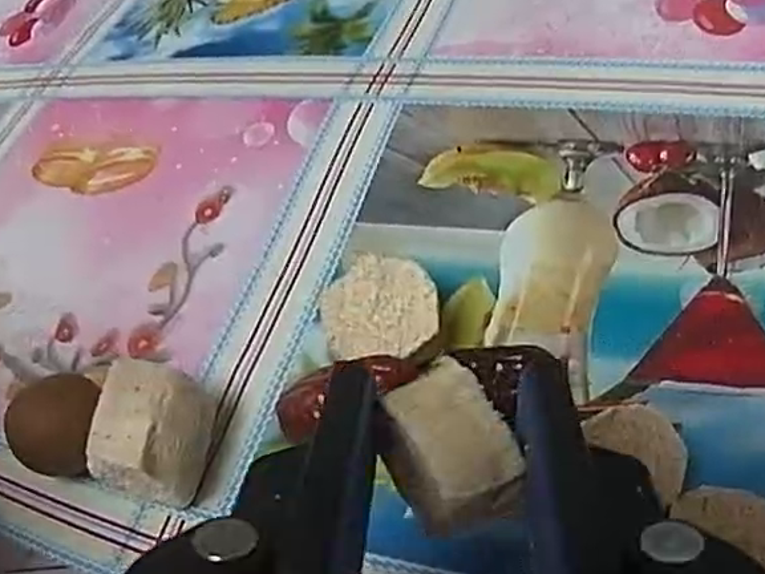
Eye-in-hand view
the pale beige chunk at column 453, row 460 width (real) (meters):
0.02
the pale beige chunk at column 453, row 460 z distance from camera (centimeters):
11
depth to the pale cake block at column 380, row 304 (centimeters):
17
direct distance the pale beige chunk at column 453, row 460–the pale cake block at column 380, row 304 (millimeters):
64
